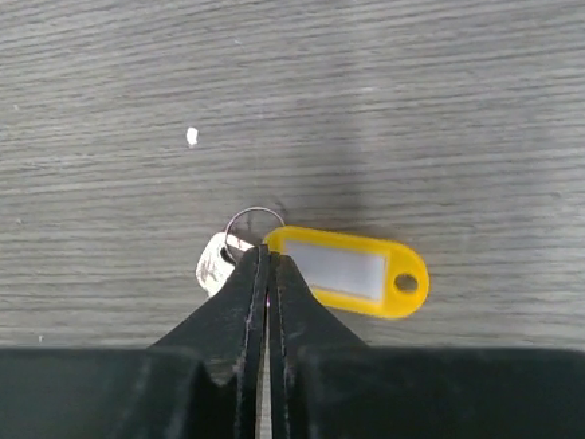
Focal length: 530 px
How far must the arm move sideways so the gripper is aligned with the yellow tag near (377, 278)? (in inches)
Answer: Right 1.2 in.
